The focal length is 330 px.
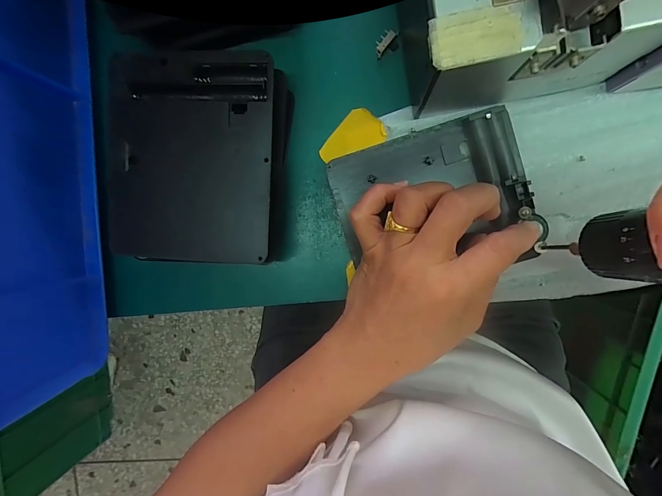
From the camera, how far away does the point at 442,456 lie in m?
0.191

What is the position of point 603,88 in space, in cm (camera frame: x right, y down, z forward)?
(18.4, -10.8, 22.1)

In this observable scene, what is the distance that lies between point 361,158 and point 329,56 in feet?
0.265

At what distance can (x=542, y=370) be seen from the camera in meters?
0.372

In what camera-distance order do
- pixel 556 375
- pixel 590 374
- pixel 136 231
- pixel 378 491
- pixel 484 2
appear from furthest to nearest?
1. pixel 590 374
2. pixel 556 375
3. pixel 136 231
4. pixel 378 491
5. pixel 484 2

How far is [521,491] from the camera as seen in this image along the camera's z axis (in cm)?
16.3

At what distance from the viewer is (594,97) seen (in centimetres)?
22.3

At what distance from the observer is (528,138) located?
23.1 cm

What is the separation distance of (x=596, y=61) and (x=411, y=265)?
0.165 m

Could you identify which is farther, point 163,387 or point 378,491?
point 163,387

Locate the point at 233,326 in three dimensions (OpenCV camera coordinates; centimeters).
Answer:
(-30.5, 24.5, 102.7)

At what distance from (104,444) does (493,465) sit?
54.42 inches

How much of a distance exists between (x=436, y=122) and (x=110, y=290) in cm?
28.3

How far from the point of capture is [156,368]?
42.82 inches

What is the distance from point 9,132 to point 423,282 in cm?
27.4

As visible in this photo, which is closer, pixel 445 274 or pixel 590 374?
pixel 445 274

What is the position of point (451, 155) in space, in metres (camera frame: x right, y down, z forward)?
(0.087, -0.067, 0.235)

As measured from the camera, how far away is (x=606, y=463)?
0.983 ft

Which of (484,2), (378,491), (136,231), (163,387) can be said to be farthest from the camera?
(163,387)

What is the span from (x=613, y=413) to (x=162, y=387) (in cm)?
117.6

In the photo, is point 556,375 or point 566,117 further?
point 556,375

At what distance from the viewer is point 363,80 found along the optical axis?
0.796ft

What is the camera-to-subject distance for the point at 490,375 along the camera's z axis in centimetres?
30.4
